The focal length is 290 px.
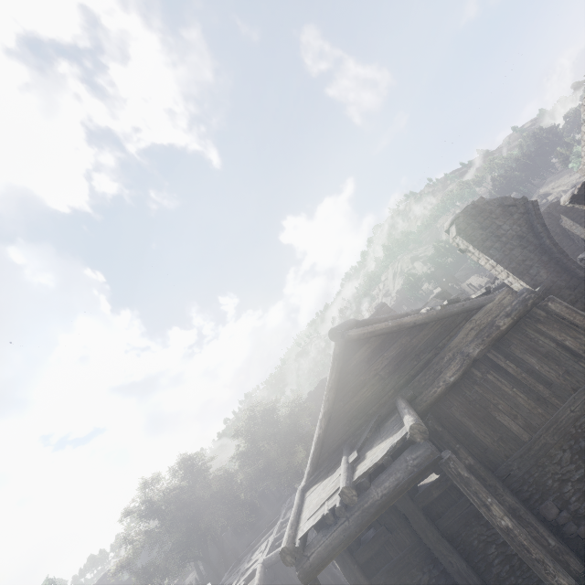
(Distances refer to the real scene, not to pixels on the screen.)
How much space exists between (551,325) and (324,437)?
23.8 ft

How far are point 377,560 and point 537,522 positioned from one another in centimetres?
427

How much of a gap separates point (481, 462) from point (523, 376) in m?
2.58

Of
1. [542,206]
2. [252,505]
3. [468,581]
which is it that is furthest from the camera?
[542,206]

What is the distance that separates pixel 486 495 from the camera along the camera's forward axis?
6043 mm

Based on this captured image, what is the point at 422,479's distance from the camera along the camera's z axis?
10172 millimetres

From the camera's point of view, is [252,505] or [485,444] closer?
[485,444]

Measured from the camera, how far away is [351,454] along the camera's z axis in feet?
27.5

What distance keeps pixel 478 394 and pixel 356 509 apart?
4525mm

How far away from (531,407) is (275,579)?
13.6 m

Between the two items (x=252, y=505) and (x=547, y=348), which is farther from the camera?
(x=252, y=505)

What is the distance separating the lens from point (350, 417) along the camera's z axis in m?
9.40

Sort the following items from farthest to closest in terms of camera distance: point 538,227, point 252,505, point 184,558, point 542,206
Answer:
point 542,206, point 252,505, point 184,558, point 538,227

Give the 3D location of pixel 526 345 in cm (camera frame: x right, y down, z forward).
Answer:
(643, 147, 802)

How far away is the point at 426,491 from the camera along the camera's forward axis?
813 centimetres

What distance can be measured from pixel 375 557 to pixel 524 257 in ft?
37.3

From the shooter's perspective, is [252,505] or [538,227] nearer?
[538,227]

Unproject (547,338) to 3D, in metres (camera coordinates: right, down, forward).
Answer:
(6.85, 1.24, 7.88)

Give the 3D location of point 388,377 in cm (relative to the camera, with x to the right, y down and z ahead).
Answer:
(303, 269, 920)

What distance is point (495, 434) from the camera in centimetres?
792

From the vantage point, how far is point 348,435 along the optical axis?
30.7 feet

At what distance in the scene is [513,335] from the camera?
820cm

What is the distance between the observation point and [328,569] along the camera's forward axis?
13188 millimetres
